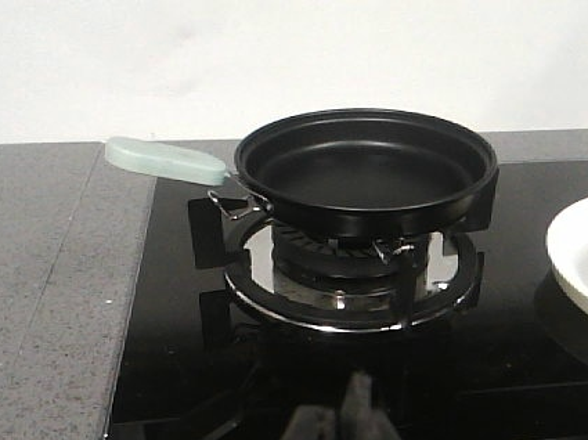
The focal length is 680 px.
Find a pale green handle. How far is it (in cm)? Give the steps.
Location: (147, 158)
Edges: (106, 150), (227, 171)
Size in the image = sqrt((227 - 106)**2 + (171 - 150)**2) = 123 px
Actual size ~ 5.7 cm
Depth = focal length * actual size / size in the image = 680 * 5.7 / 123 = 31.5 cm
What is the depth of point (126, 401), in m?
0.362
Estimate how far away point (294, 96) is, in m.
0.691
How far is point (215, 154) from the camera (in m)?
0.667
